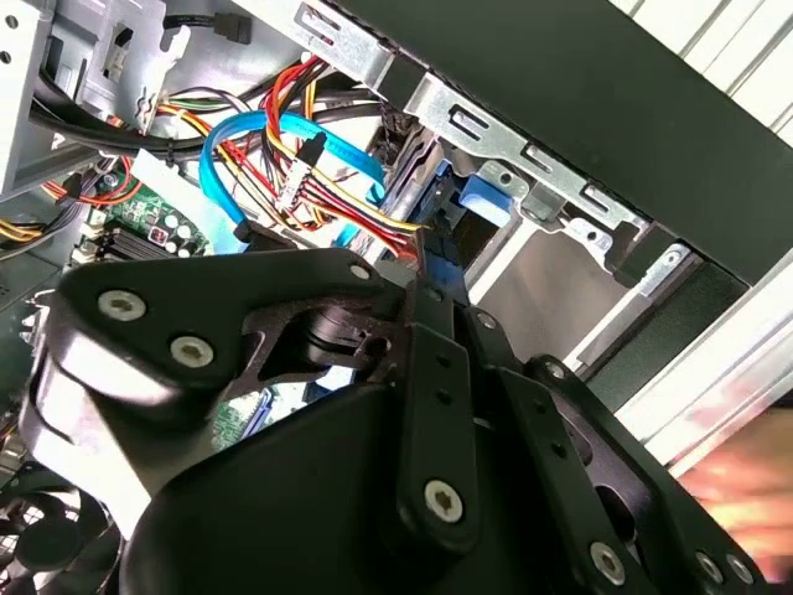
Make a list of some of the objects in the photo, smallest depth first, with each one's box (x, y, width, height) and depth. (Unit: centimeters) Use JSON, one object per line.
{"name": "metal drive bracket", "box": [234, 0, 160, 89], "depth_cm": 12.9}
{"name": "blue flat cable", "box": [199, 110, 186, 114], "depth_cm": 12.9}
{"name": "metal drive bracket", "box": [405, 73, 243, 166], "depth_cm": 13.5}
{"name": "black cable connector", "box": [296, 133, 31, 36], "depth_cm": 14.8}
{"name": "blue plastic latch", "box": [458, 176, 54, 52], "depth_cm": 15.2}
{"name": "black cable", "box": [33, 69, 81, 62], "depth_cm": 18.6}
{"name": "black cable", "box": [313, 103, 70, 22], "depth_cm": 22.5}
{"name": "metal drive bracket", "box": [78, 0, 112, 131], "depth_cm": 23.4}
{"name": "black cable", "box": [30, 102, 174, 59], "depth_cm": 23.5}
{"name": "black cable", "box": [162, 15, 54, 15], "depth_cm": 25.9}
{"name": "black cable connector", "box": [59, 172, 24, 36], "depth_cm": 26.5}
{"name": "green circuit board", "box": [108, 186, 100, 68], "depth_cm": 31.1}
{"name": "black cooling fan", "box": [0, 464, 121, 131], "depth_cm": 32.4}
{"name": "green circuit board", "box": [212, 393, 51, 59], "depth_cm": 39.1}

